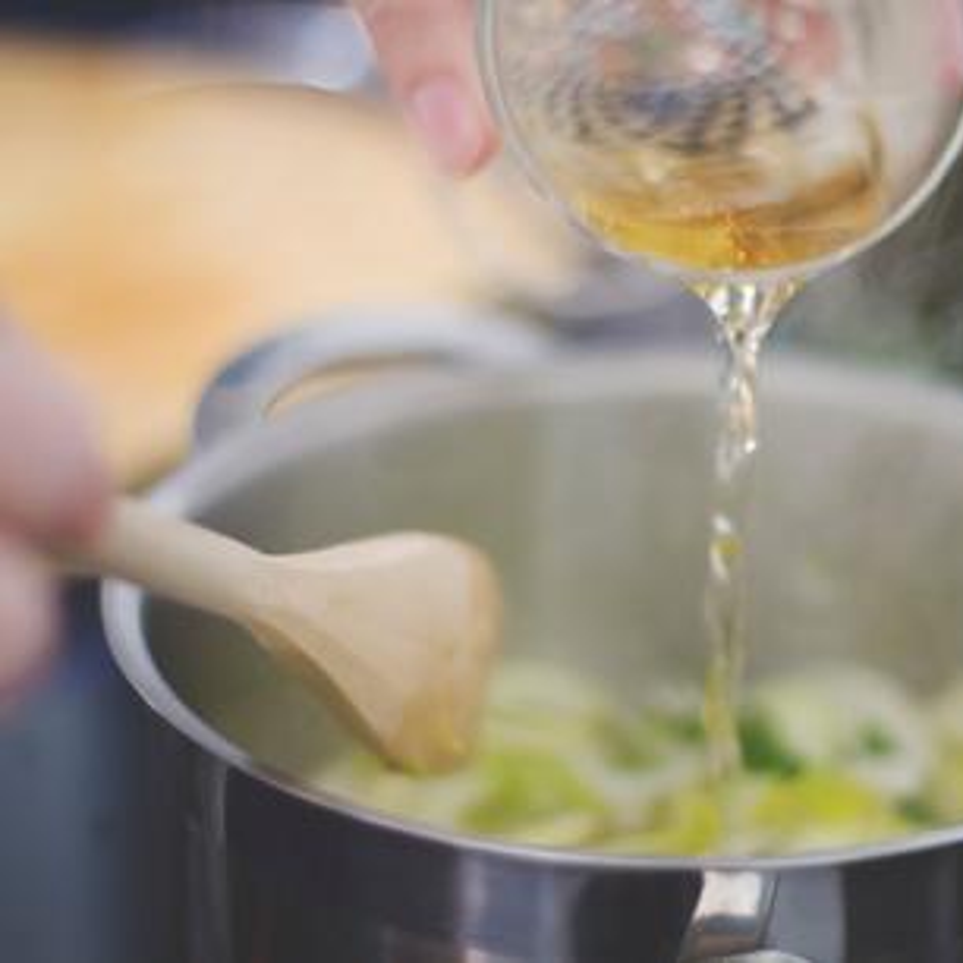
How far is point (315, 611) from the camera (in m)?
0.72
